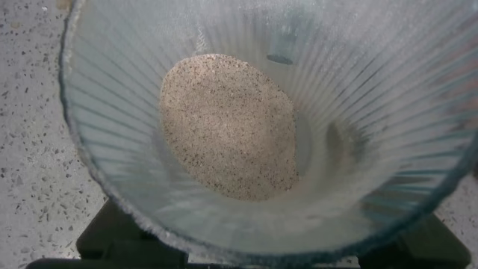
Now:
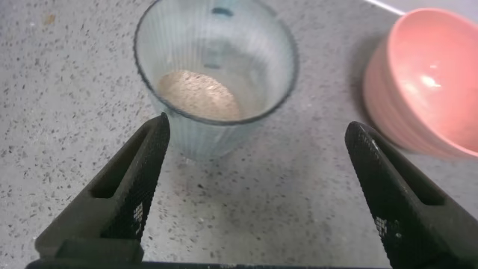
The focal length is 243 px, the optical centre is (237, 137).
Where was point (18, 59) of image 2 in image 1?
[23, 53]
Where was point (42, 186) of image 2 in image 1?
[38, 226]
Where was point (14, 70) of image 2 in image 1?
[17, 67]
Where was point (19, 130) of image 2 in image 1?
[15, 147]
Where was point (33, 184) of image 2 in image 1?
[26, 222]
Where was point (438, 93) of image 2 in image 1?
out of view
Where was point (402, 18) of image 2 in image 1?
out of view
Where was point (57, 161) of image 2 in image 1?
[59, 193]
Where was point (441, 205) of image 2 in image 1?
on the gripper
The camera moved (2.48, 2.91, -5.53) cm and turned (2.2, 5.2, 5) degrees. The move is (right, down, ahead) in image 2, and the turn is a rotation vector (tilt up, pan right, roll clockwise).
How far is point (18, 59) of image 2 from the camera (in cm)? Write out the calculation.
Same point in image 1: (23, 53)
Lens distortion: small
With the camera's turn undone = (23, 53) rotated by (-2.2, -5.2, -5) degrees = (-24, 77)
Disparity in x = -24 − 18 = -42 px
Pixels from centre = -24 − 237 = -261 px
Depth = (focal length × move right − pixels from centre × move ahead) / disparity = (243 × 2.48 − (-261) × (-5.53)) / (-42) = (602.64 − 1443.33) / (-42) = -840.69 / (-42) = 20.0 cm
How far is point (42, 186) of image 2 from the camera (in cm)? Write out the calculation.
Same point in image 1: (38, 226)
Lens distortion: small
With the camera's turn undone = (38, 226) rotated by (-2.2, -5.2, -5) degrees = (4, 265)
Disparity in y = 265 − 186 = 79 px
Pixels from centre = 265 − 137 = 128 px
Depth = (focal length × move down − pixels from centre × move ahead) / disparity = (243 × 2.91 − 128 × (-5.53)) / 79 = (707.13 − (-707.84)) / 79 = 1414.97 / 79 = 17.9 cm
